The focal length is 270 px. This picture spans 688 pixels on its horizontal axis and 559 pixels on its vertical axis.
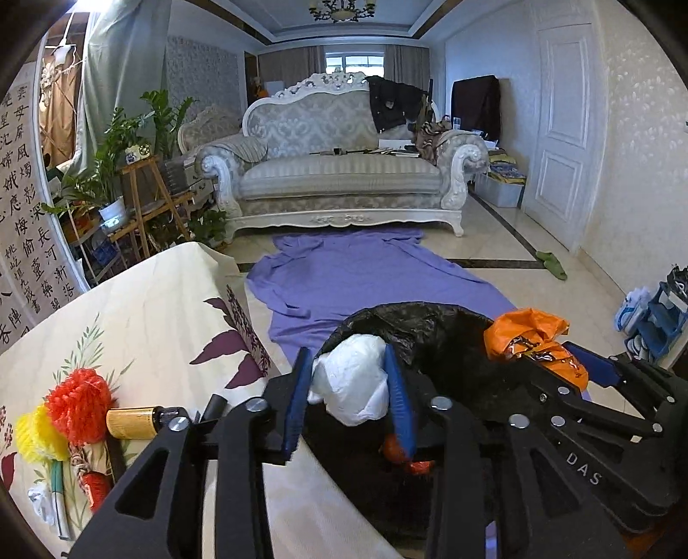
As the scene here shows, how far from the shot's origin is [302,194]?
4.921 ft

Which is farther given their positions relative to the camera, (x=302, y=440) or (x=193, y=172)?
(x=193, y=172)

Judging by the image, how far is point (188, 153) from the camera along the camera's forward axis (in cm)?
225.0

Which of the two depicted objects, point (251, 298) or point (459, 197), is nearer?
point (251, 298)

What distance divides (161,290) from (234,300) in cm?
11.1

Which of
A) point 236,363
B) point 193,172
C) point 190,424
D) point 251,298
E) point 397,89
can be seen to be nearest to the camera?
point 190,424

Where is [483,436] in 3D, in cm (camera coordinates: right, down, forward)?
(4.0, 4.3, 6.2)

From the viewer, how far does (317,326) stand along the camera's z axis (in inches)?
41.71

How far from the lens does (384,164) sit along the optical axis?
4.700 ft

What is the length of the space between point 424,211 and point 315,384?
1644mm

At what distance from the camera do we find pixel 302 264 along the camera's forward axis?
142.1 centimetres

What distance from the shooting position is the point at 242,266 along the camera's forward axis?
57.10 inches

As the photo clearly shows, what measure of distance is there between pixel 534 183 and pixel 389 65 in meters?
4.281

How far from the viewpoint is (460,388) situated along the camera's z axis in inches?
12.66

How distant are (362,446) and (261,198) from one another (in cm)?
155.7

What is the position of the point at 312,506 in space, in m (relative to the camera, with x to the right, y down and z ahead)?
(-0.019, 0.118, 0.107)

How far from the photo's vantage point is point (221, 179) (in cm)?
144.3
